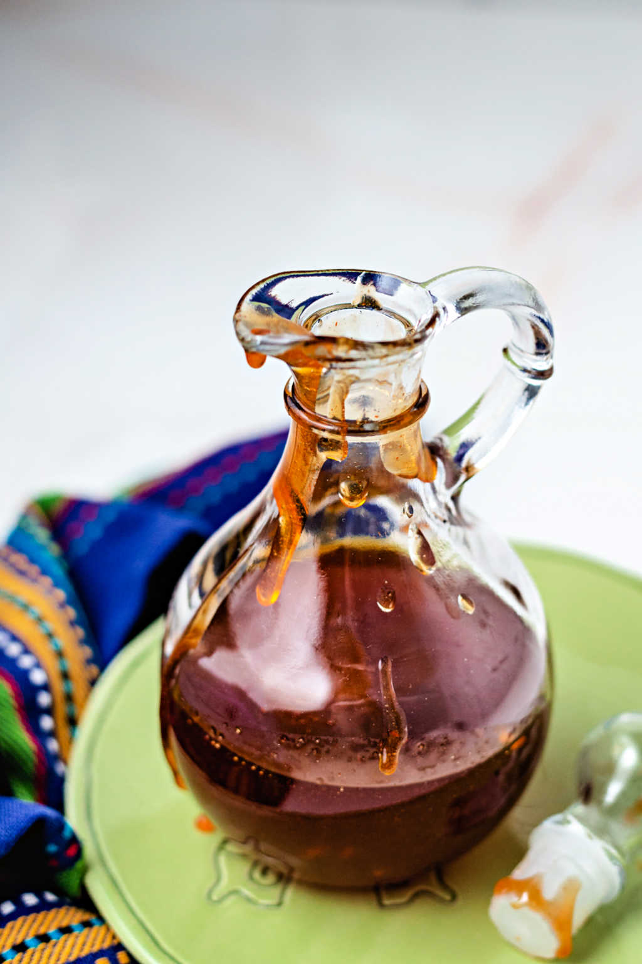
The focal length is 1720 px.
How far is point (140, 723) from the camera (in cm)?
47.4
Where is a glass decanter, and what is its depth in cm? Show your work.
Position in the image: (363, 596)
Edges: (334, 880), (397, 278)
Size in pixels = √((397 − 334)² + (880 − 278)²) = 605 px
Physical size ≈ 13.6 cm
Depth = focal length × physical size / size in pixels = 1720 × 13.6 / 605 = 38.7 cm
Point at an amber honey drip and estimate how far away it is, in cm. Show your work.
Position in the image: (391, 720)
Edges: (388, 656), (392, 774)
Size in pixels = √((392 − 388)² + (774 − 656)²) = 118 px
Physical size ≈ 2.6 cm
Depth = focal length × physical size / size in pixels = 1720 × 2.6 / 118 = 37.9 cm
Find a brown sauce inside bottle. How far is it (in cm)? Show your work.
Position in the image: (359, 717)
Edges: (165, 722), (547, 708)
Size in pixels = √((547 − 165)² + (722 − 708)²) = 382 px
Physical size ≈ 8.6 cm
Depth = focal length × physical size / size in pixels = 1720 × 8.6 / 382 = 38.7 cm
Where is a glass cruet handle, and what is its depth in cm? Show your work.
Position in the image: (513, 370)
Edges: (482, 467), (498, 270)
Size in pixels = √((498 − 482)² + (467 − 270)²) = 198 px
Physical size ≈ 4.5 cm
Depth = focal length × physical size / size in pixels = 1720 × 4.5 / 198 = 39.1 cm
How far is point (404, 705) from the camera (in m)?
0.380
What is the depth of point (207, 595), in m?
0.405
